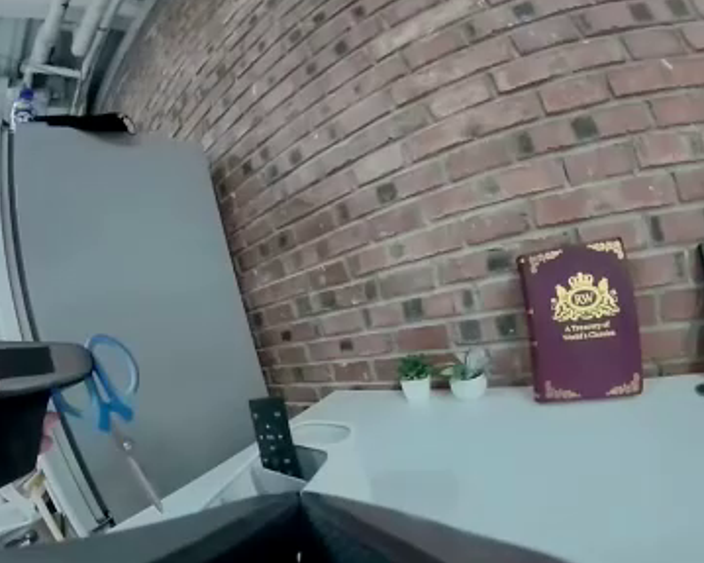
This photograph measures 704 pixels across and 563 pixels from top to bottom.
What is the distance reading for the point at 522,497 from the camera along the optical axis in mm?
236

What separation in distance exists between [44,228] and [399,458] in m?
0.74

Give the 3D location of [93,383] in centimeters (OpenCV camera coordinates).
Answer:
(-19.6, 7.0, 16.4)

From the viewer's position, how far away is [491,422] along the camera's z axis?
401 millimetres

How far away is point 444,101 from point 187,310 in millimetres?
687

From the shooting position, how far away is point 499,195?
50.9 cm

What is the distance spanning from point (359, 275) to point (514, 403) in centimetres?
39.3

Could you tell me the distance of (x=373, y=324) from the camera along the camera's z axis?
656mm

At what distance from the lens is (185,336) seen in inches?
23.57

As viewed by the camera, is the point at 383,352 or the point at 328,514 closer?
the point at 328,514

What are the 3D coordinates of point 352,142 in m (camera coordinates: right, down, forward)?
(0.006, -0.300, 0.638)

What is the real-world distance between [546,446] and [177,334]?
2.301ft

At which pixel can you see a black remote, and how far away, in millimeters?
(273, 434), 249 millimeters

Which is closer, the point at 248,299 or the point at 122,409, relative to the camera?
the point at 122,409

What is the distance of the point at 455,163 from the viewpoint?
0.54 meters

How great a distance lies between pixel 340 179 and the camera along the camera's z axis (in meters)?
0.66

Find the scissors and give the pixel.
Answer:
(110, 387)

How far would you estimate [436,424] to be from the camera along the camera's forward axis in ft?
1.42

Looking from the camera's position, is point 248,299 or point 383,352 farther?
point 248,299
